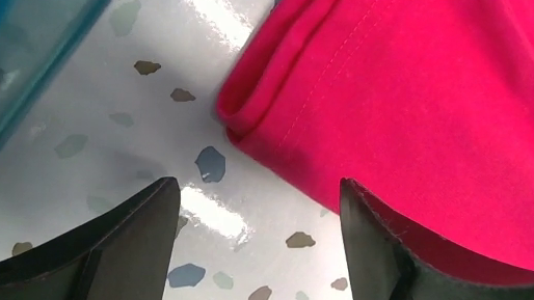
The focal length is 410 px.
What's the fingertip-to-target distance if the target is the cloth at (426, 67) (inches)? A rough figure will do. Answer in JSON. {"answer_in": 4}
